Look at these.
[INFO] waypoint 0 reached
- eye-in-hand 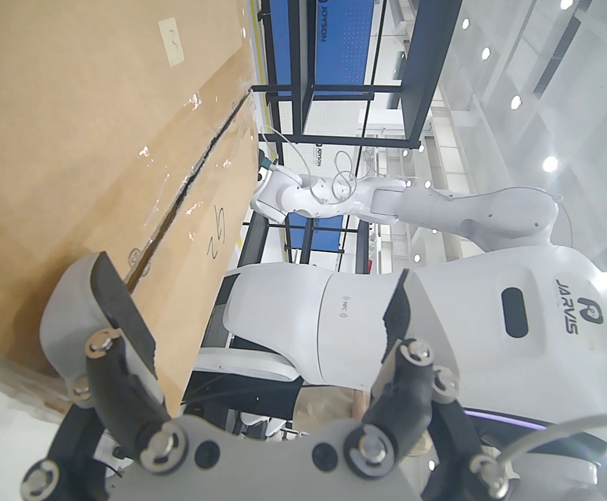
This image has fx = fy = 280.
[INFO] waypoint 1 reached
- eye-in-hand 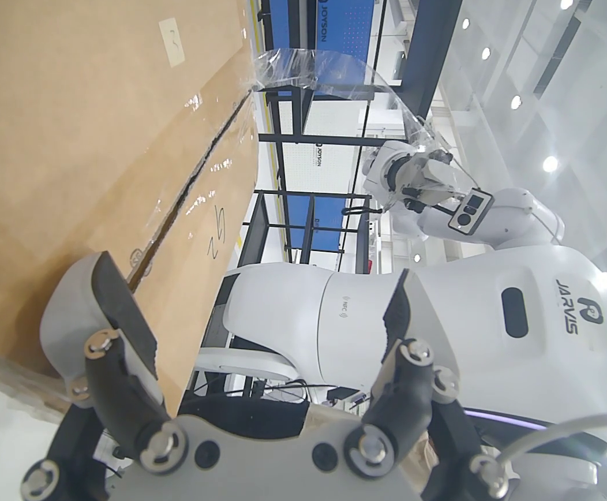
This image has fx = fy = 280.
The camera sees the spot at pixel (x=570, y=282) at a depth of 1.2 ft.
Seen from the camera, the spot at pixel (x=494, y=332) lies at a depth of 1.2 ft.
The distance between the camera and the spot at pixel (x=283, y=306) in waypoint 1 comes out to 1.6 ft.
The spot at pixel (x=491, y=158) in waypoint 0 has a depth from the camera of 13.2 ft.
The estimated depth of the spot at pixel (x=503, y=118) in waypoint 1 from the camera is 13.6 ft.
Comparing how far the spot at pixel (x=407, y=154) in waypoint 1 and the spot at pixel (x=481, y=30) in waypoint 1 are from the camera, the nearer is the spot at pixel (x=407, y=154) in waypoint 1.
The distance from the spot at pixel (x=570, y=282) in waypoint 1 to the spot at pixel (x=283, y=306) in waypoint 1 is 1.3 ft.
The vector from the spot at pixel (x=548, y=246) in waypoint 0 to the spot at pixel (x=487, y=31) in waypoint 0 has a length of 17.6 ft.
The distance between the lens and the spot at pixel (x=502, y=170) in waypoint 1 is 12.6 ft.
